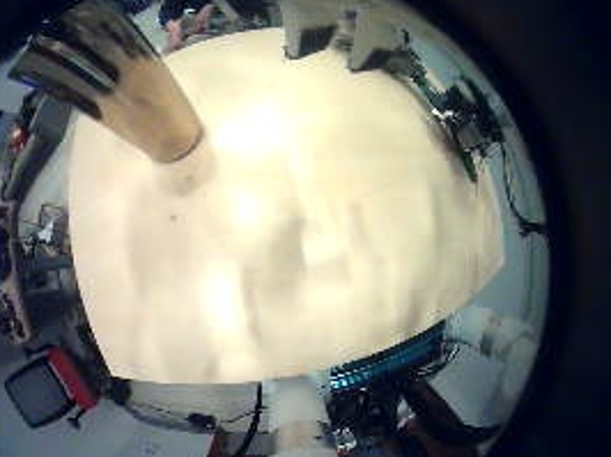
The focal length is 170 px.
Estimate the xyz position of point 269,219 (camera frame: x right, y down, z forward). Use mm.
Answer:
(-48, -13, 238)

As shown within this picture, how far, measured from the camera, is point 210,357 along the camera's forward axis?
191mm

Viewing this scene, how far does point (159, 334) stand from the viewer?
0.568ft

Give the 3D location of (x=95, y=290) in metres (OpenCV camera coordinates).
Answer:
(-0.388, 0.102, 0.143)

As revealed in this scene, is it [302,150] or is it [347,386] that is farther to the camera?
[347,386]

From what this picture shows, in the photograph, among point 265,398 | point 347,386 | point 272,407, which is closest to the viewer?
point 272,407

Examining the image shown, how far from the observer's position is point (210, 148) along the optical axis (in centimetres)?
23.2

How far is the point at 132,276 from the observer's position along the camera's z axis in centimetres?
17.4

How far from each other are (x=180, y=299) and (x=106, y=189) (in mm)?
267

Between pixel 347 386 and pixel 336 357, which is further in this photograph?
pixel 347 386

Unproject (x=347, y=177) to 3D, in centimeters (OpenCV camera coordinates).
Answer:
(6.6, -7.6, 27.1)

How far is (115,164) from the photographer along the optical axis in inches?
7.41

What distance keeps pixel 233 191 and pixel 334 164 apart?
15.5cm

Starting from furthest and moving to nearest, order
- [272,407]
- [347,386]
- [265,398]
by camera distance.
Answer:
[347,386] > [265,398] > [272,407]

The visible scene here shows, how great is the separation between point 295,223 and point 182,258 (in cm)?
17.2

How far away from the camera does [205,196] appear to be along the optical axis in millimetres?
221

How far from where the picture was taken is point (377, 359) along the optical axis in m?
0.32

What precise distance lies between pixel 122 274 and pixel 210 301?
0.17m

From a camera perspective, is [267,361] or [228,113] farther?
[228,113]

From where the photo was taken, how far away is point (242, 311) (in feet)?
0.70

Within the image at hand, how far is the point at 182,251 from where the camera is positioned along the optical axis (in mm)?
203

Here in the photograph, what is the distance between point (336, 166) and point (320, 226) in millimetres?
96

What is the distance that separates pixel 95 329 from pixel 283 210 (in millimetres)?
459
